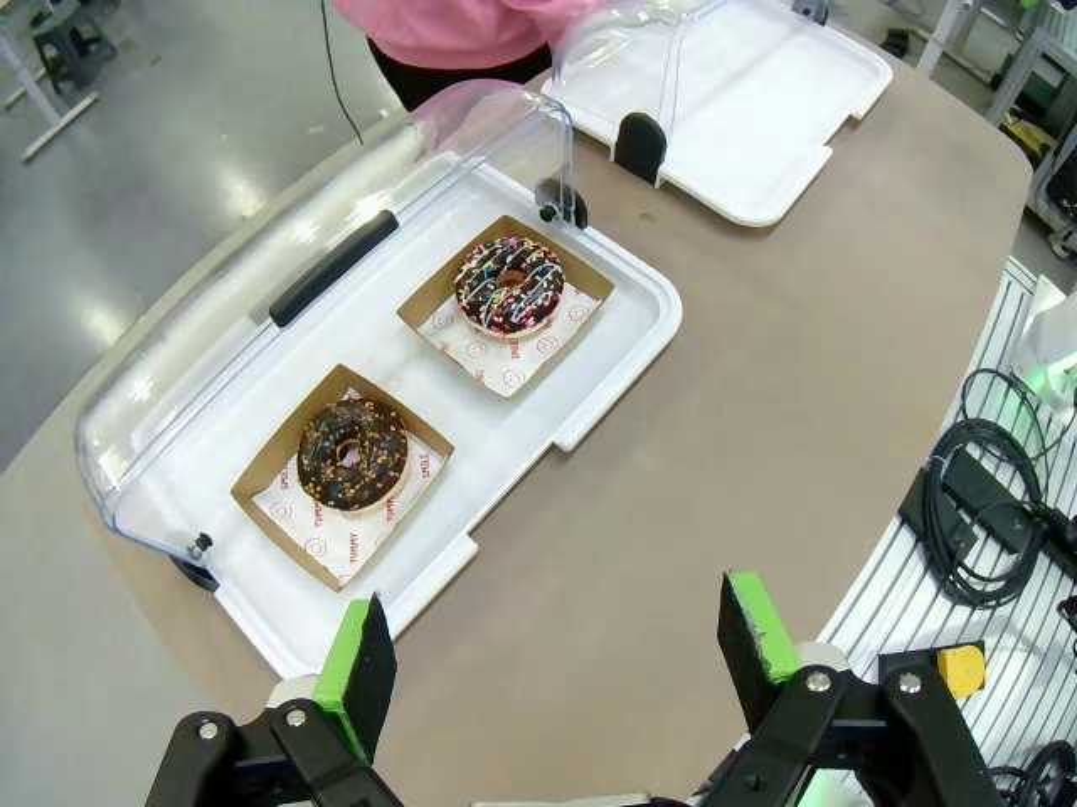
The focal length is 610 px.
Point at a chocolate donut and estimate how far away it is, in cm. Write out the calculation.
Pixel: (364, 427)
Endpoints: (352, 400), (352, 510)
Span in pixels = 510 − 400 = 110 px
True span ≈ 8.7 cm
Depth = focal length × true span ÷ span in pixels = 610 × 8.7 ÷ 110 = 48.2 cm
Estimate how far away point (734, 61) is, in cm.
68.0
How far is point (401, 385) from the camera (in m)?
0.508
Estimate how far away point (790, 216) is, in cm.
58.6
